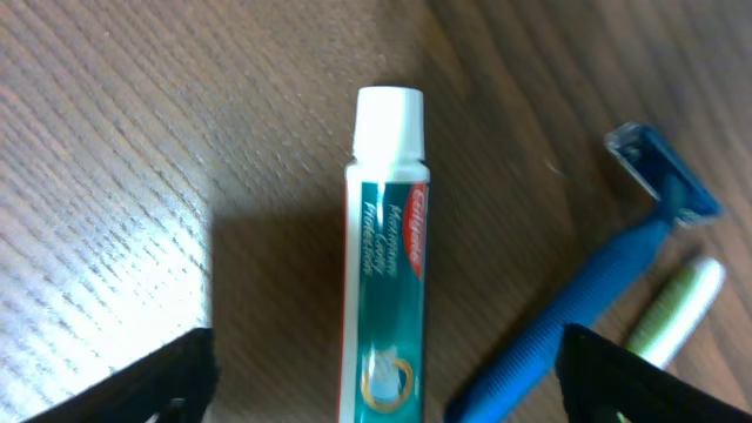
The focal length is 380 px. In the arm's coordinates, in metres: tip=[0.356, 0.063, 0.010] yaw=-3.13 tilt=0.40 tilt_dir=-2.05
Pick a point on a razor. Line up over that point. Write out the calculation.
Razor: pixel (687, 207)
Where the gripper would land: (372, 341)
Error right in the image ≈ 0.103 m
Error up in the image ≈ 0.034 m
Image right, in the arm's axes = (cos(yaw), sin(yaw)) = (cos(-3.13), sin(-3.13)) = (-1.000, -0.012)
Image up, in the arm's axes = (-sin(yaw), cos(yaw)) = (0.012, -1.000)
Move = error right × image right + error up × image up = 0.103 × (-1.000, -0.012) + 0.034 × (0.012, -1.000) = (-0.103, -0.035) m
New position = tip + move = (0.356, 0.063) + (-0.103, -0.035) = (0.253, 0.028) m
Distance to move = √((-0.103)² + (-0.035)²) = 0.109 m
Already lined up (within 0.02 m)? 0.109 ≥ 0.02, so no
